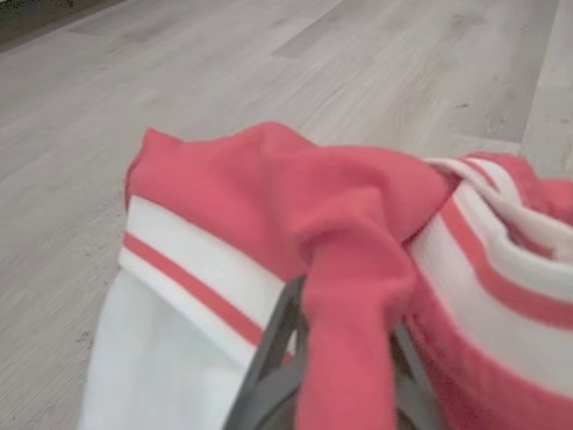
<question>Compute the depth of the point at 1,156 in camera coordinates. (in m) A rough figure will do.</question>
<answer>1.25 m</answer>
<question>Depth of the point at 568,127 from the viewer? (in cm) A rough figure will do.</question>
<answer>118 cm</answer>
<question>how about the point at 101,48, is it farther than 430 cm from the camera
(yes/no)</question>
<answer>no</answer>
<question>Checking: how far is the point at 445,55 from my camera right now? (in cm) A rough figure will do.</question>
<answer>157 cm</answer>
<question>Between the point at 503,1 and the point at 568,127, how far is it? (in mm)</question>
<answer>981 mm</answer>
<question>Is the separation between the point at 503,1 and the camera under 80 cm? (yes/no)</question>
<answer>no</answer>
